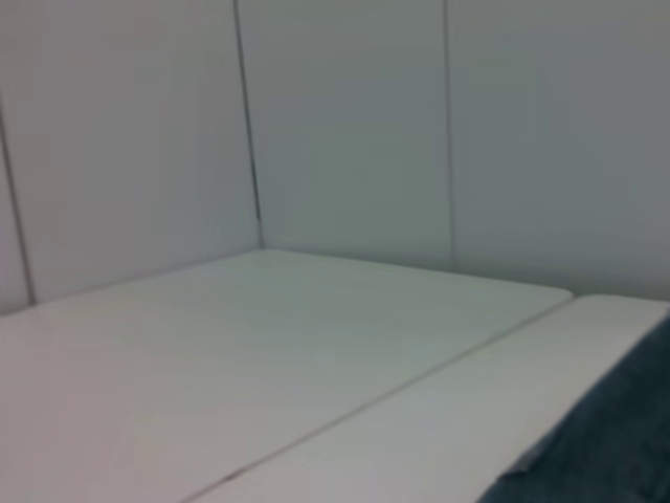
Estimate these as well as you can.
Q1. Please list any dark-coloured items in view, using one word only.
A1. Fabric

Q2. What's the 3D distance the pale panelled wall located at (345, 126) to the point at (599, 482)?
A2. About 67.8 cm.

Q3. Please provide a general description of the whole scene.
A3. The view shows a corner where pale, upright panels with narrow seams meet a smooth white surface. The white surface is divided by a diagonal seam, and a dark blue-green, fabric-like item enters at the lower right. No other separate objects are plainly visible.

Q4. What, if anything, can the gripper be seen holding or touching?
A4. Nothing visible

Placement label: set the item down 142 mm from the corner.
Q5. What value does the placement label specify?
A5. 142 mm

